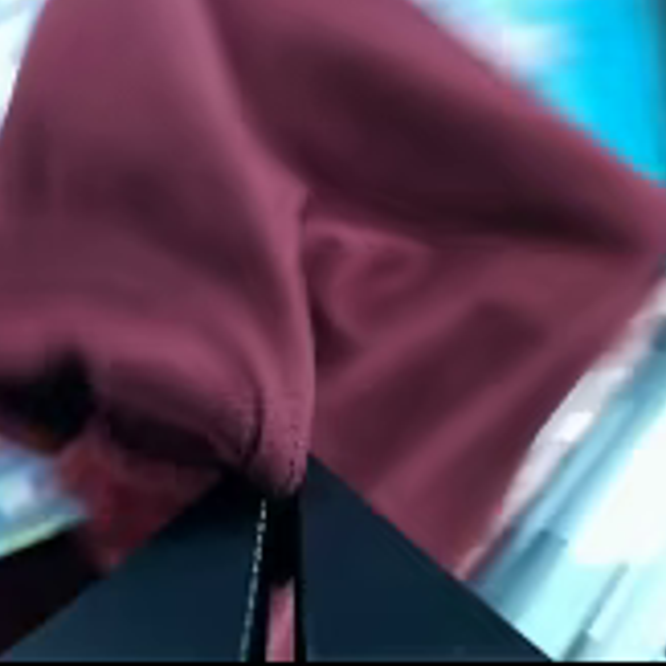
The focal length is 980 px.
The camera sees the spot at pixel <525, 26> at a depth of 57.3 cm.
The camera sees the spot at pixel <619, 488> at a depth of 68.3 cm.
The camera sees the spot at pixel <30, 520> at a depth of 35.9 cm.
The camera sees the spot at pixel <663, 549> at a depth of 70.4 cm.
